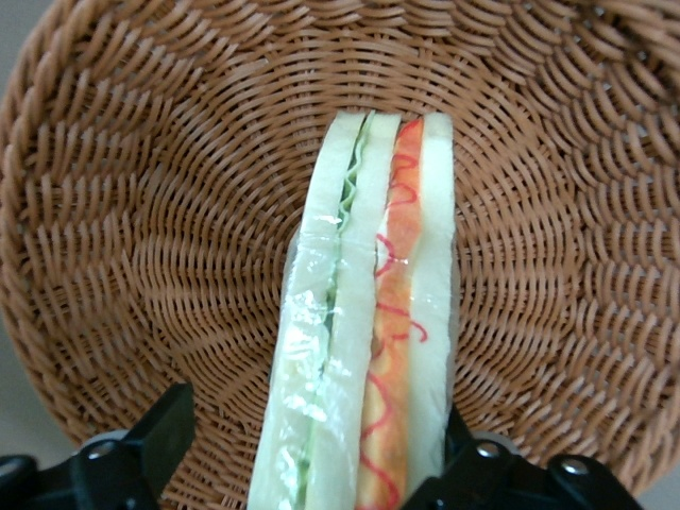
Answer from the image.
Along the viewing direction, how far away is pixel <61, 332>?

The z-distance from the camera to pixel <61, 332> is 7.5 inches.

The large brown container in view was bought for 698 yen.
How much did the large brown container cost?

The large brown container cost 698 yen.

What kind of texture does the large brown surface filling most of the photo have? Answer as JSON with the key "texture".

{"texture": "woven"}

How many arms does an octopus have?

An octopus has eight arms.

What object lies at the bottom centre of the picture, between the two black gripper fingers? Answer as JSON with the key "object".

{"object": "sandwich"}

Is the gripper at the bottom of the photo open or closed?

It is open

